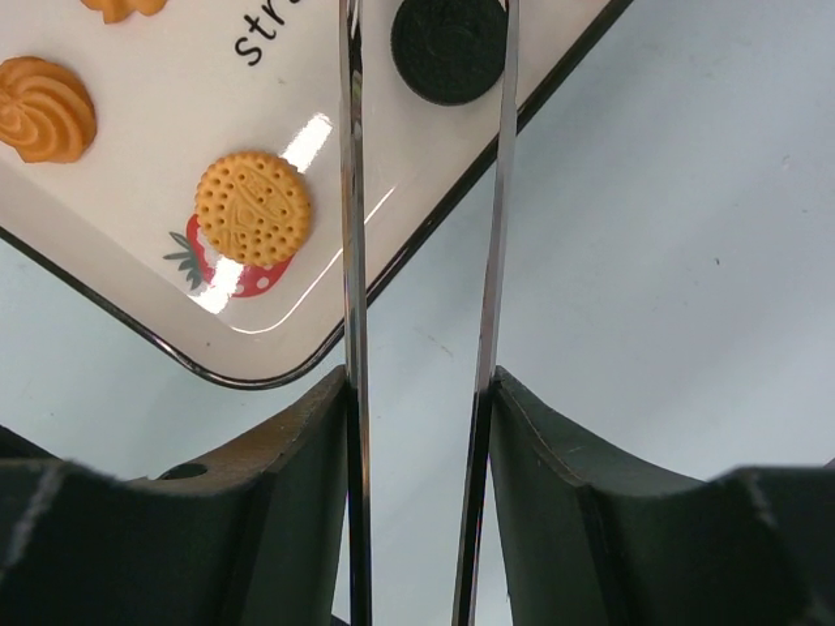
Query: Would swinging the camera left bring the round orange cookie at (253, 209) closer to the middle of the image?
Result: yes
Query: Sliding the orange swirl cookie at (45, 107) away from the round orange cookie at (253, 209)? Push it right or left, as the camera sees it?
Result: left
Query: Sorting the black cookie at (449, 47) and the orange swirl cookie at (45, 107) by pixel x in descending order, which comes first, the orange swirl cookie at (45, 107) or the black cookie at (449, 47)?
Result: the black cookie
